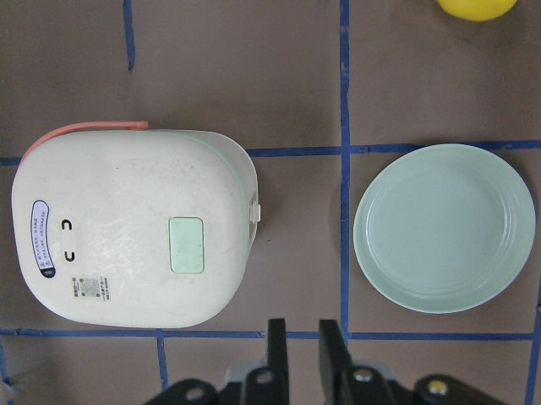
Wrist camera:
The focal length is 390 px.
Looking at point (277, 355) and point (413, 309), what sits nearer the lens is point (277, 355).
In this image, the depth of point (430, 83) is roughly 0.44m.
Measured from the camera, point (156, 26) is 0.45m away.
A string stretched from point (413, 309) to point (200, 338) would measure 0.28m.
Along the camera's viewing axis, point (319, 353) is 0.13m out.
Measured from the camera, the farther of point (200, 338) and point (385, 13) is point (200, 338).
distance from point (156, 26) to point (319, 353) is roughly 0.43m
